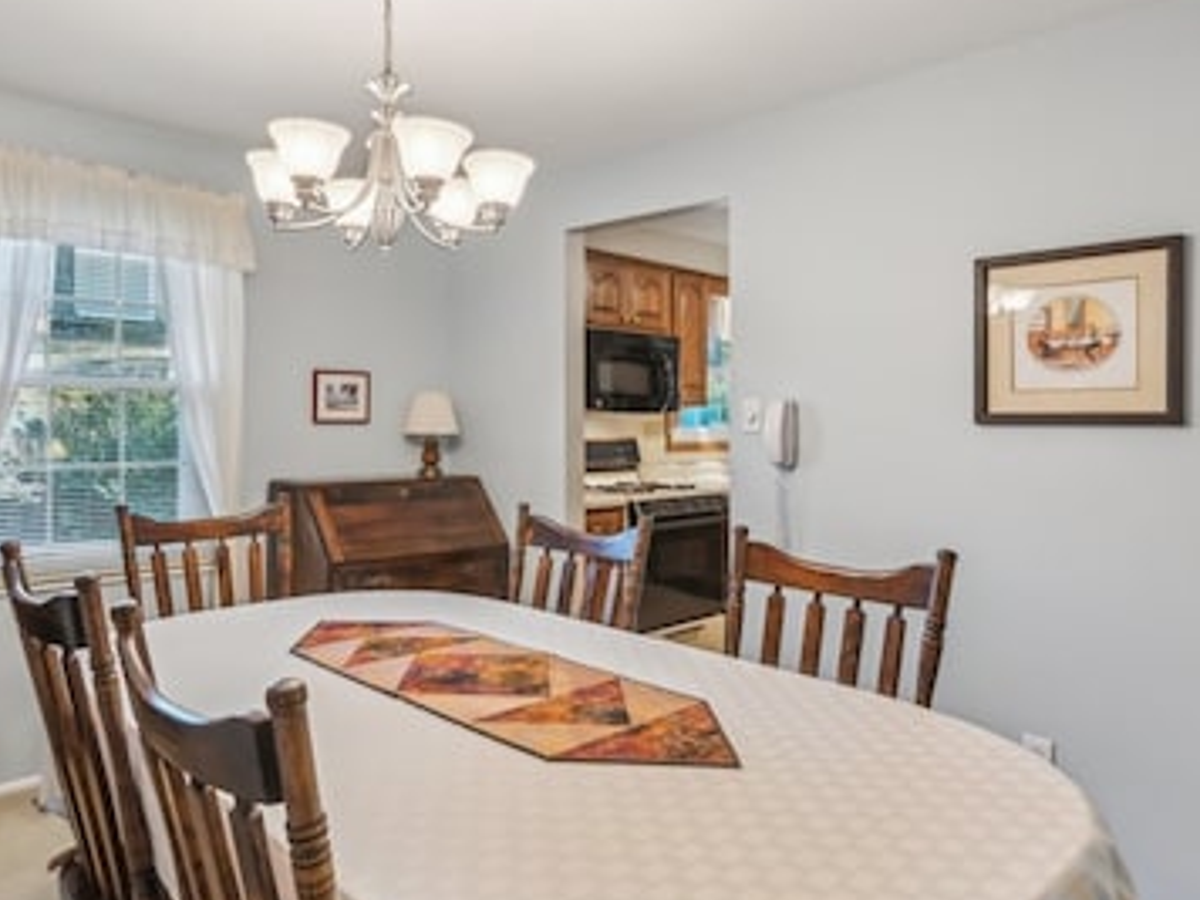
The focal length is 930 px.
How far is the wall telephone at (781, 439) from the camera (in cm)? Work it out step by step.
Edge pixels: (781, 399), (781, 470)
Actual size parallel to the image plane ≈ 23.5 cm
Size in the image = 470 - 399 = 71 px
Depth = focal length * actual size / size in the image = 930 * 23.5 / 71 = 307.8 cm
